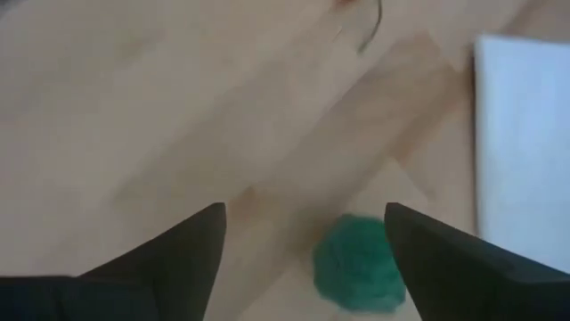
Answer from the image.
1. dist the spot at x=98, y=57 to the spot at x=257, y=288?
A: 15 centimetres B: 11 centimetres
A
2. Give an estimate of the distance between the spot at x=294, y=53 and the spot at x=141, y=56.
A: 9 centimetres B: 6 centimetres
A
3. Which is at a greater distance from the camera, the spot at x=451, y=306 or the spot at x=98, y=57?
A: the spot at x=451, y=306 B: the spot at x=98, y=57
B
4. What distance separates the spot at x=350, y=37 from the camera?
A: 18 centimetres B: 4 centimetres C: 8 centimetres D: 40 centimetres
A
5. How far away does the spot at x=245, y=226 sit from the point where this was shot?
A: 2 centimetres B: 3 centimetres C: 8 centimetres D: 17 centimetres
D
6. Are the camera and the spot at x=141, y=56 separated by more than 10 centimetres?
A: No B: Yes
B
